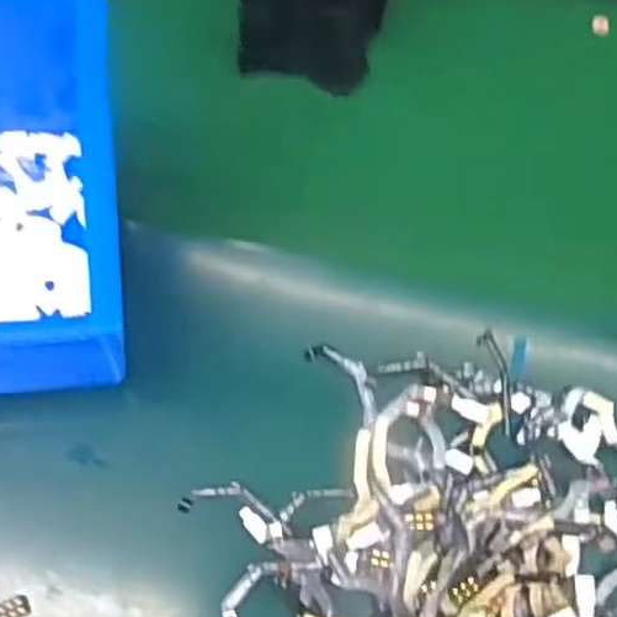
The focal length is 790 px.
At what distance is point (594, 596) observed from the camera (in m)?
0.221

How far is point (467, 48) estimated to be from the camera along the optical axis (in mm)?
316

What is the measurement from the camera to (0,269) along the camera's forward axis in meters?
0.243

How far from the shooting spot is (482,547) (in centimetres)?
22.1

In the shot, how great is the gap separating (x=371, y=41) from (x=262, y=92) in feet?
0.158

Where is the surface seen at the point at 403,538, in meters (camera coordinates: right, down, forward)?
(0.026, 0.064, 0.222)

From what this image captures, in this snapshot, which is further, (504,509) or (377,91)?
(377,91)

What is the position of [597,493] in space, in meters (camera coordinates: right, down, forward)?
(0.081, 0.053, 0.235)

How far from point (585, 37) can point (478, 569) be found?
206 mm

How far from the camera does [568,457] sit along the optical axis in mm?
237

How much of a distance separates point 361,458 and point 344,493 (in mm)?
12

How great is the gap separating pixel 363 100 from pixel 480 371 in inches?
4.41

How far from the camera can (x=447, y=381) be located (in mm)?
239

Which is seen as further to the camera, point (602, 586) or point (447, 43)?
point (447, 43)

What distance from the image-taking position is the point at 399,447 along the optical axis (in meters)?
0.233

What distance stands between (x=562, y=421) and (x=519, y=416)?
1.3 centimetres

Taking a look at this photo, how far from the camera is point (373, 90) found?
0.301 m

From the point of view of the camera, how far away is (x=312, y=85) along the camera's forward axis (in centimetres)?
29.6

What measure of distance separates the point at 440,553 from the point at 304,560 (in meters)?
0.037

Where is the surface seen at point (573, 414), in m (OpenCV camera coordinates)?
(0.077, 0.032, 0.244)
